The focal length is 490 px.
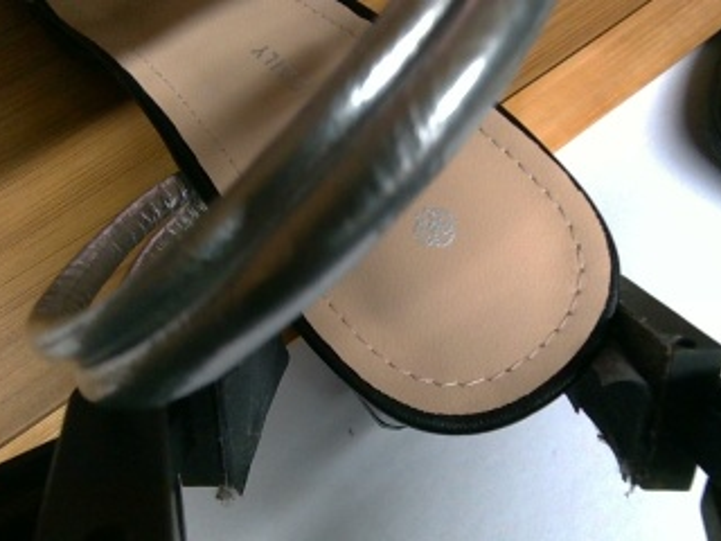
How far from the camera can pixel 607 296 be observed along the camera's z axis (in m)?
0.072

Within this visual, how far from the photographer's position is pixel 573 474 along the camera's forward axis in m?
0.134

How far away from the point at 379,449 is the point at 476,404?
0.070 m

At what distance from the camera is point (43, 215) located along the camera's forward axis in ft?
0.436

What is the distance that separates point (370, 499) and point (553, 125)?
120mm

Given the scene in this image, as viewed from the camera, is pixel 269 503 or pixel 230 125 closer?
pixel 230 125

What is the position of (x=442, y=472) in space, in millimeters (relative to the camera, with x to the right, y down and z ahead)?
(22, 55, 132)

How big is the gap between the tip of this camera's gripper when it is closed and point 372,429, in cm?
4.2

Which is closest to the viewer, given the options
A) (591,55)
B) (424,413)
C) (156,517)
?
(156,517)

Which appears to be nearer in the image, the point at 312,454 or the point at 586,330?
the point at 586,330

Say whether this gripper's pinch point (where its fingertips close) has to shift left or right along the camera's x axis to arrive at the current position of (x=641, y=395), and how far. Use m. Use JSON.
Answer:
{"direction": "right", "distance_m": 0.027}

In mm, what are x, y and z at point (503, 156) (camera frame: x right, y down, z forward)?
(24, -19, 81)

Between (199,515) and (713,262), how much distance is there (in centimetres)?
16.8

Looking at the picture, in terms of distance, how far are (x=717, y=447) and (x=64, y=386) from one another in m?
0.135

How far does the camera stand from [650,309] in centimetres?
7.6

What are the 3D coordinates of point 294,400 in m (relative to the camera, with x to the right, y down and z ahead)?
(-0.018, 0.035, 0.133)

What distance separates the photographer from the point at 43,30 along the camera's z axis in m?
0.143

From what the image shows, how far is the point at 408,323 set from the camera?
2.94 inches

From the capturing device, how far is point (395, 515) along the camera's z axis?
129 mm

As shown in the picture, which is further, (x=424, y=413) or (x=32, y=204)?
(x=32, y=204)

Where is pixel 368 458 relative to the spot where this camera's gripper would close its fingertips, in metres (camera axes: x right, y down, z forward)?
(-0.012, 0.043, 0.018)

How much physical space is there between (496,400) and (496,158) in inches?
1.54

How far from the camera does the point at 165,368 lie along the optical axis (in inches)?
2.63

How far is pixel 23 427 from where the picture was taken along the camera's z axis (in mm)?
120

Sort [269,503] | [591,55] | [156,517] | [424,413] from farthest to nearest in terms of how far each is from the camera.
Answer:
[591,55] → [269,503] → [424,413] → [156,517]

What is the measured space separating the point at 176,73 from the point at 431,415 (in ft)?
0.253

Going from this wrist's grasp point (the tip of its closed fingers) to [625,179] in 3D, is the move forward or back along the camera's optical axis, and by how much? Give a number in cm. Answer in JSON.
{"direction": "forward", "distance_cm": 4.1}
